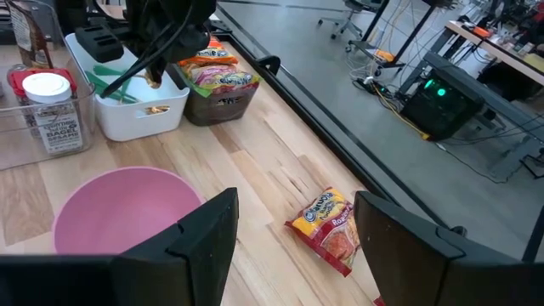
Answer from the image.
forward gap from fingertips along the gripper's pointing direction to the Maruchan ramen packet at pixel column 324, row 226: 26.1 centimeters.
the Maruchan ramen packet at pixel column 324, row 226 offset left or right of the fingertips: Right: 6.9 centimeters.
